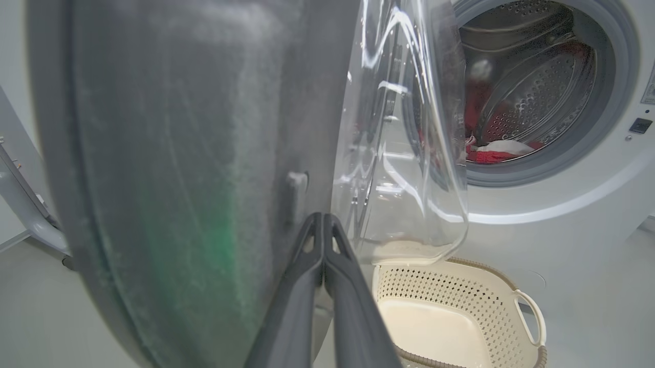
Query: How far are the spot at pixel (510, 289) and the spot at pixel (548, 240) from each other in millimetres? Tell me briefly.
Result: They're about 115 millimetres apart.
Query: How far are the spot at pixel (549, 322) and the spot at pixel (529, 130) from each other in millimetres? Tell me briefly.
Result: They're about 409 millimetres apart.
Query: How far are the spot at pixel (500, 290) and the spot at pixel (577, 113) from each other in millimetres? Tell me briefly.
Result: They're about 346 millimetres apart.
Query: Find the distance between the spot at pixel (548, 240) and the camera. (Unit: millimetres) Tell me briefly.
Result: 444 millimetres, roughly.
